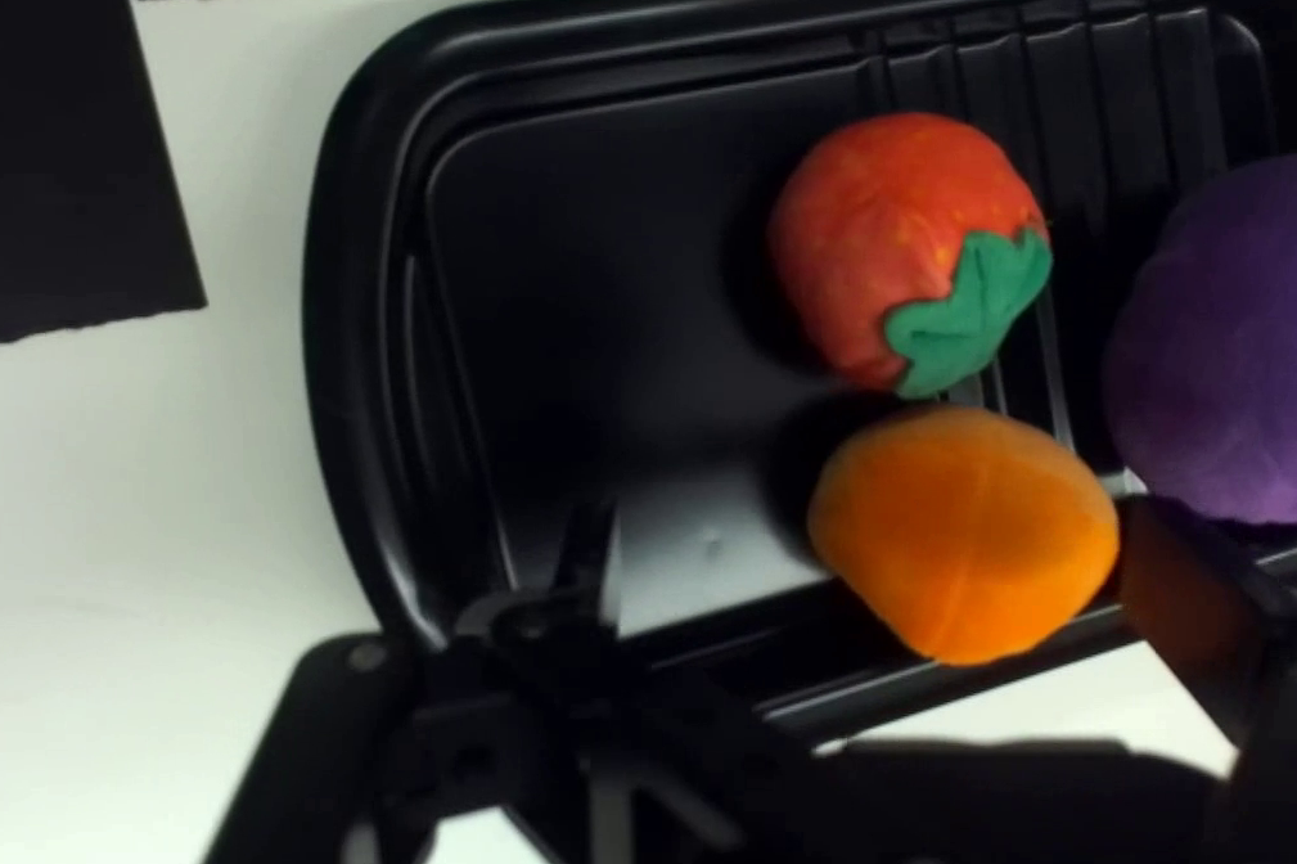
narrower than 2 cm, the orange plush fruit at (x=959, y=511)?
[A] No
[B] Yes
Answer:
A
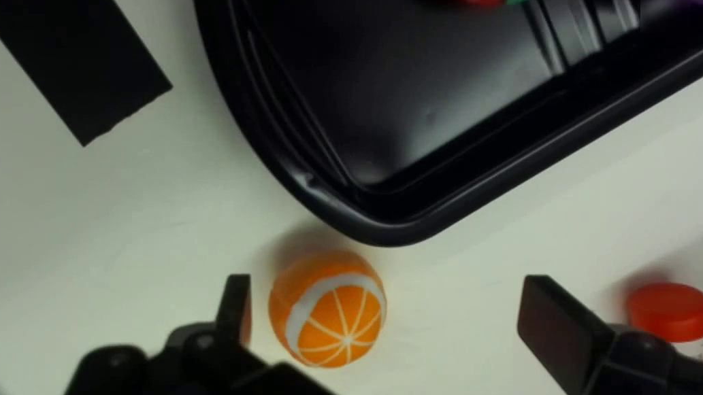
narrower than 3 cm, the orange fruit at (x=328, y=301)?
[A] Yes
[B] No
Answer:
B
